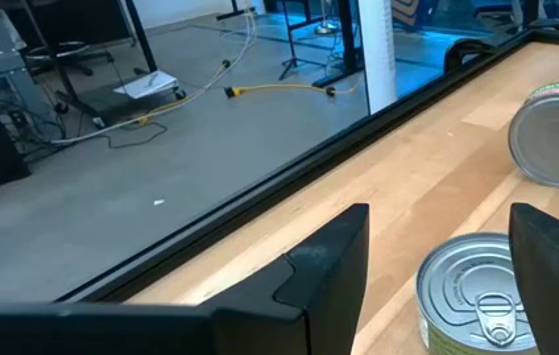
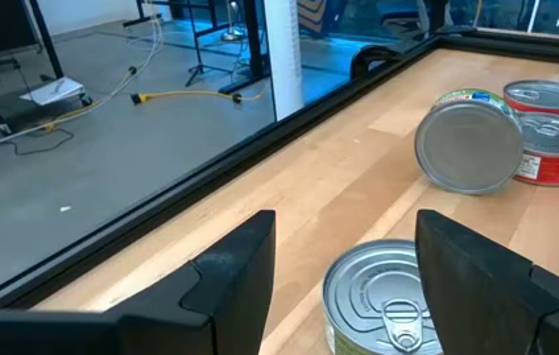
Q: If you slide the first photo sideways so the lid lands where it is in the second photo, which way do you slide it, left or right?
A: left
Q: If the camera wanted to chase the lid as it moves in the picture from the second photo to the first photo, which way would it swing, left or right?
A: right
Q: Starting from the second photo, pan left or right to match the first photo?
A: left
